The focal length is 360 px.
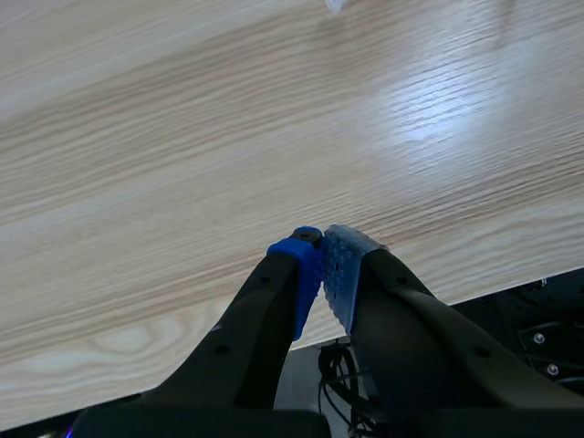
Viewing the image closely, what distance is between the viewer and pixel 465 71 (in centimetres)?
19.6

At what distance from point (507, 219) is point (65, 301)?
0.249 meters

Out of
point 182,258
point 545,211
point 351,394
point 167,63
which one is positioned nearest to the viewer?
point 545,211

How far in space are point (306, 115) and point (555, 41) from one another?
13.9cm

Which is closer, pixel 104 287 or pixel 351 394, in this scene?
pixel 104 287

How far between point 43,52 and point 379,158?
252mm

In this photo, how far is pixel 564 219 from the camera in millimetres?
172

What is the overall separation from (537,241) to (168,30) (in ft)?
0.840

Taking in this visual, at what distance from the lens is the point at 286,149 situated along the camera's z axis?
0.676 ft

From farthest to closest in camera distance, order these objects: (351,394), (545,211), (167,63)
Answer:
(351,394), (167,63), (545,211)

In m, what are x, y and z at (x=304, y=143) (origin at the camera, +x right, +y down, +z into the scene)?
(0.006, -0.047, 0.205)

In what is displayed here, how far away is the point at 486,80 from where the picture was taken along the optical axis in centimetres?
19.3

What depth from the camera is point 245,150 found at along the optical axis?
211 mm

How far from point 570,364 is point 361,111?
1.065 feet

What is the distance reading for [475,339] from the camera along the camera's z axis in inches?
2.55

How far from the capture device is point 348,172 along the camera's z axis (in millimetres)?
197

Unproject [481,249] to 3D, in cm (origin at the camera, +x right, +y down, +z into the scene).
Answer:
(9.2, 1.1, 17.6)

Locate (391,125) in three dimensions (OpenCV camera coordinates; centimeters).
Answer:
(5.4, -5.6, 19.8)

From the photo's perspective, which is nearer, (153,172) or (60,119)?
(153,172)

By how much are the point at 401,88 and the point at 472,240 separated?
0.303ft

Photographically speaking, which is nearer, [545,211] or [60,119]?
[545,211]

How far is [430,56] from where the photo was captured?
20.2cm

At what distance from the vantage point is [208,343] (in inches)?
2.68
